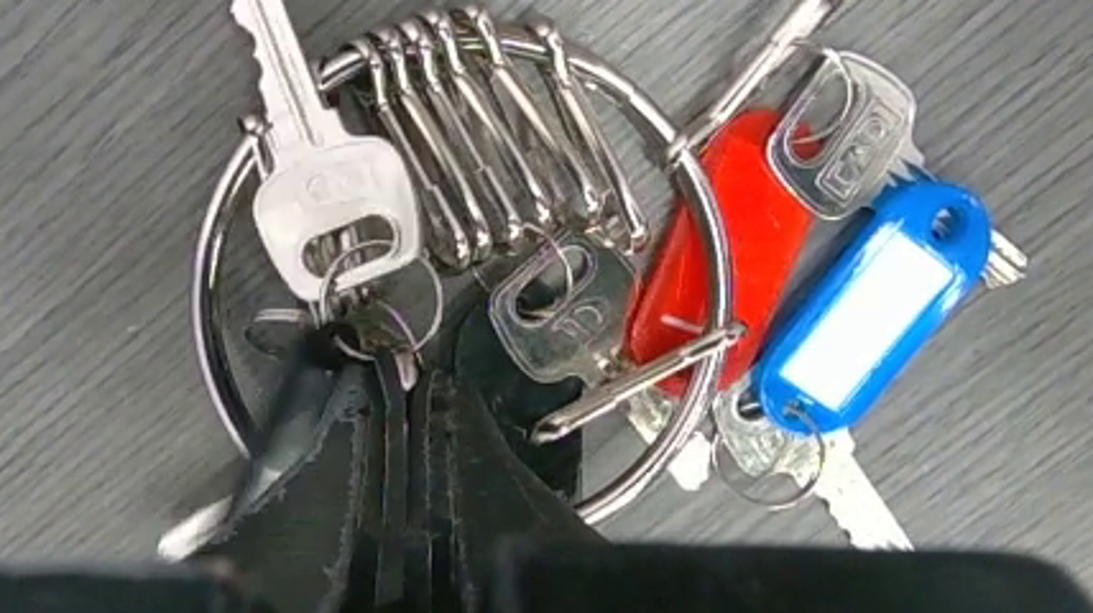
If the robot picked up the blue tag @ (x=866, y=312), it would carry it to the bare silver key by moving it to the left in the frame.
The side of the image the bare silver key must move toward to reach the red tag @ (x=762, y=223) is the right.
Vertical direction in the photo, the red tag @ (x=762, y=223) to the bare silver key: up.
